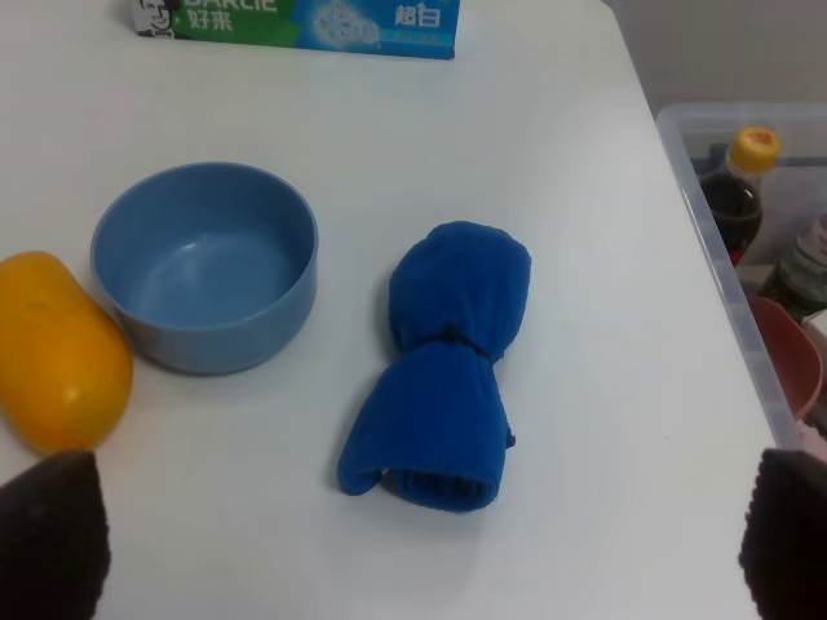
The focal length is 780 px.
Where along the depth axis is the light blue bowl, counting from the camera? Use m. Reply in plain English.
Relative to the camera, the light blue bowl sits at a depth of 0.457 m.
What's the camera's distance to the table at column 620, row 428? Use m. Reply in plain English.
The camera is separated from the table by 0.422 m.
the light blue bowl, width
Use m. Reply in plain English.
To grasp the light blue bowl, the gripper must open about 0.109 m.
